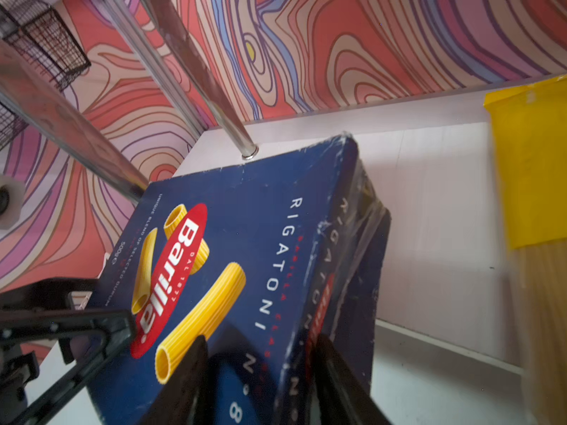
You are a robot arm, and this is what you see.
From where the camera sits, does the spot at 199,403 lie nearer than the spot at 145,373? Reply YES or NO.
YES.
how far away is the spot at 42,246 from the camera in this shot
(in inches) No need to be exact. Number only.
17
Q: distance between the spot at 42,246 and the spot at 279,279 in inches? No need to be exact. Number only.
23
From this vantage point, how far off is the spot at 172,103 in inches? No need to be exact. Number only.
25
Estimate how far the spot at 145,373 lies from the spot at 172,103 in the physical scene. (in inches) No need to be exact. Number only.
27
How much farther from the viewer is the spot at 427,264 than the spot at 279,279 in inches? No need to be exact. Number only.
4
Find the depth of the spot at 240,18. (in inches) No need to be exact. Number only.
17
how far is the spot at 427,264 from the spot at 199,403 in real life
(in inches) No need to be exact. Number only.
7
